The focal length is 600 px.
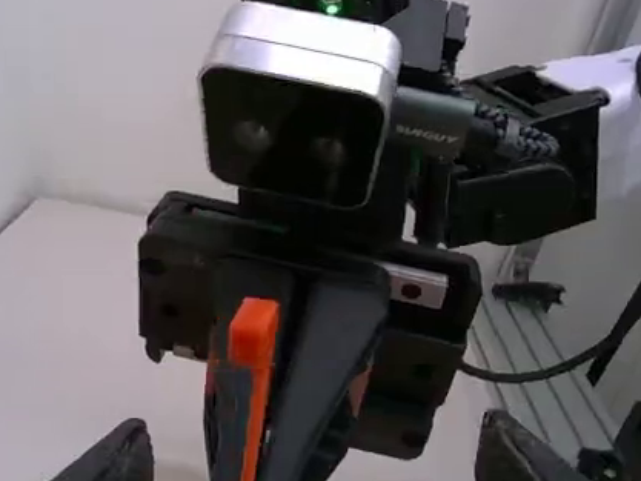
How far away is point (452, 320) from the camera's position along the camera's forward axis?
18.6cm

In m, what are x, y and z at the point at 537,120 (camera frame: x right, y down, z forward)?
(0.088, -0.049, 0.244)

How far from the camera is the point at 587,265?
3.196 ft

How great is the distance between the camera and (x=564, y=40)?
2.803ft

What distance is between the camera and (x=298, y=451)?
0.134 metres

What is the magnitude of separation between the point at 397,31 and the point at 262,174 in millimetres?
49

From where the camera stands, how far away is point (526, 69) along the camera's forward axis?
0.944ft

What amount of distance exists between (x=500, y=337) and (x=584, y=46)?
436 millimetres

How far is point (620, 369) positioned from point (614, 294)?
0.448 ft

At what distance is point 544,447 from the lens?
0.259 feet

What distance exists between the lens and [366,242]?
18.4 cm

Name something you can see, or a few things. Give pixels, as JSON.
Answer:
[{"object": "tie", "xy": [254, 329]}]

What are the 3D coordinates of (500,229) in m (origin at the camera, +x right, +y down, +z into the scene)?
(0.075, -0.005, 0.251)

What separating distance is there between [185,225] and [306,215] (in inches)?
1.54

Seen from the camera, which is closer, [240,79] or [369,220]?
[240,79]

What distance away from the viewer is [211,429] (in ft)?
0.589

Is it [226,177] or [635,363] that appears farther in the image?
[635,363]
